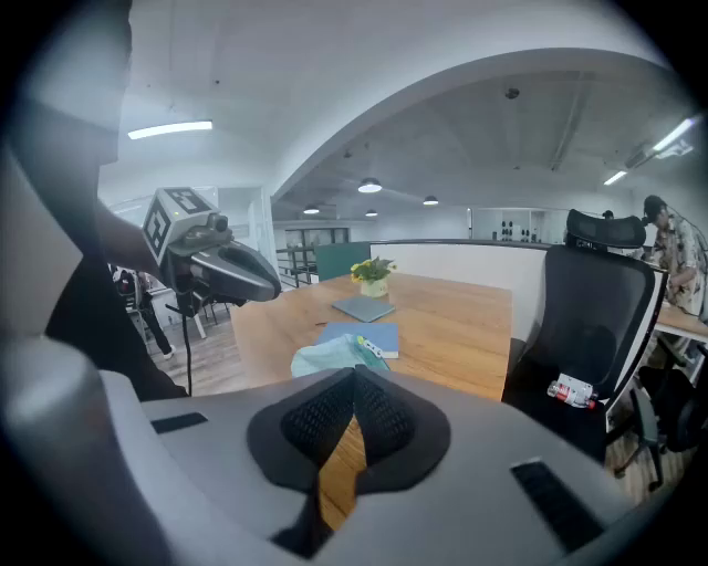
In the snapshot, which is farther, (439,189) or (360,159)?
(439,189)

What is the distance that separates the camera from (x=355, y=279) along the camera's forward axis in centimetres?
77.6

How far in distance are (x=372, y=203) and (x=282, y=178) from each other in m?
3.297

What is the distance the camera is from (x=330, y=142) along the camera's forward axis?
5.022 feet

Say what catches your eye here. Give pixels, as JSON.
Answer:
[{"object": "pouch", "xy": [335, 357]}]

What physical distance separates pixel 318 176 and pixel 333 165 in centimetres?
55.0

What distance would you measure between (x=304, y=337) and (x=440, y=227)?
588.0 centimetres

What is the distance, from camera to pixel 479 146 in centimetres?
258.3

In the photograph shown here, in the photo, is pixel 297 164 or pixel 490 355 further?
pixel 297 164

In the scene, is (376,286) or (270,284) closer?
(270,284)

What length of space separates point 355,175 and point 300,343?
4543 millimetres

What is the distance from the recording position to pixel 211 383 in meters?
1.134

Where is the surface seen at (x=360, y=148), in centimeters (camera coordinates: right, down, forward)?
(9.5, -289.1, 301.3)

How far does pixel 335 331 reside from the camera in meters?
0.478

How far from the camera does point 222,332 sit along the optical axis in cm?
204.1

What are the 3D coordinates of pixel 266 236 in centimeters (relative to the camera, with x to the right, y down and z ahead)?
(-181.1, -95.7, 307.6)

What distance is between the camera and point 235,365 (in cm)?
141.5

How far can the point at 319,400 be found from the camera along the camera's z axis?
0.221 feet
